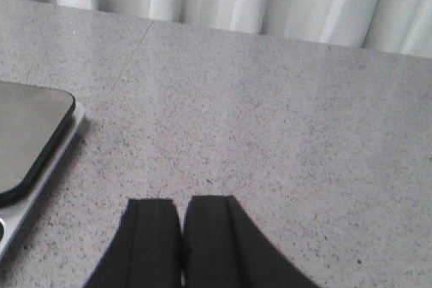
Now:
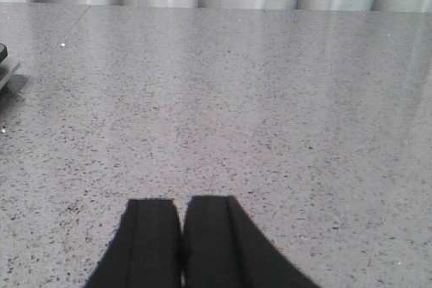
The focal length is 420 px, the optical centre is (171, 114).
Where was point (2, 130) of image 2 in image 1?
[66, 193]
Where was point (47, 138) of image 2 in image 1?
[106, 210]
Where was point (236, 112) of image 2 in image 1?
[288, 198]
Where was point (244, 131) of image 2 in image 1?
[293, 227]
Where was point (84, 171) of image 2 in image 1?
hidden
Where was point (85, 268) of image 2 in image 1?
out of view
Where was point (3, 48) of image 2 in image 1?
[72, 100]
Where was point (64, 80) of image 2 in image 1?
[124, 130]
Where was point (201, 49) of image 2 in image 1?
[259, 99]
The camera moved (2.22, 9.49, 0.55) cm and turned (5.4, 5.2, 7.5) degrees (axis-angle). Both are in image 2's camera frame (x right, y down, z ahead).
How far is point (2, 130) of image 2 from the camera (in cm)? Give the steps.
In image 1: (66, 193)
Lens distortion: small
With the camera's turn undone = (66, 193) rotated by (-5.4, -5.2, -7.5) degrees = (36, 254)
Parallax in y = 254 − 130 = 124 px
Pixels from centre = 254 − 114 = 140 px
Depth = (focal length × move down − pixels from centre × move ahead) / parallax = (420 × 9.49 − 140 × 0.55) / 124 = (3985.8 − 77) / 124 = 3908.8 / 124 = 31.5 cm
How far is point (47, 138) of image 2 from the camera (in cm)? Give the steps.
In image 1: (106, 210)
Lens distortion: small
With the camera's turn undone = (106, 210) rotated by (-5.4, -5.2, -7.5) degrees = (80, 265)
Parallax in y = 265 − 138 = 127 px
Pixels from centre = 265 − 114 = 151 px
Depth = (focal length × move down − pixels from centre × move ahead) / parallax = (420 × 9.49 − 151 × 0.55) / 127 = (3985.8 − 83.05) / 127 = 3902.75 / 127 = 30.7 cm
